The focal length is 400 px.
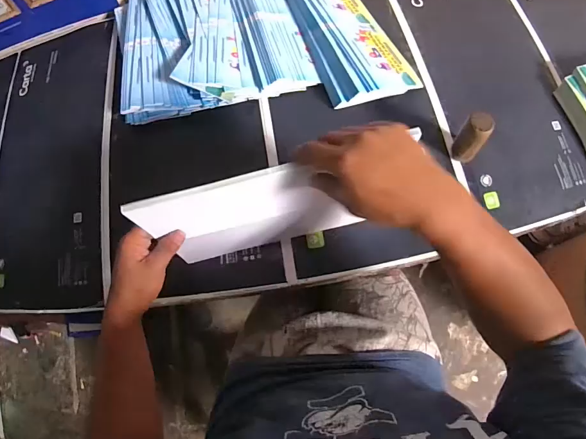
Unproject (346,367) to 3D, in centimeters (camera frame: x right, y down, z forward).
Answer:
(7.3, 20.1, 50.6)

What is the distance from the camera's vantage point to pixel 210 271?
0.58 metres

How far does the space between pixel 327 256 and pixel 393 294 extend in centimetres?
12.1

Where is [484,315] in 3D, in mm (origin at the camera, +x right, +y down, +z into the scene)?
(172, 91, 320)

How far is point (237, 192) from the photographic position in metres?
0.39

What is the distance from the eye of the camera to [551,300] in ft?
0.97

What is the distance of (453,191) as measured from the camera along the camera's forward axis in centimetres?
30.8

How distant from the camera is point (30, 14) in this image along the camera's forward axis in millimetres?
655

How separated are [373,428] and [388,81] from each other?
0.49 m

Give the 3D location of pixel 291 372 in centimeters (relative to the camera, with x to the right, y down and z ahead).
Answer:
(0.1, 21.4, 52.3)

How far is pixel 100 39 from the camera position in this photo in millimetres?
705

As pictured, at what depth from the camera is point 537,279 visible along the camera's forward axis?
0.30 m

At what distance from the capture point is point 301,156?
35.3 cm

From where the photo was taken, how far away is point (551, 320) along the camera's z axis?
0.29 m
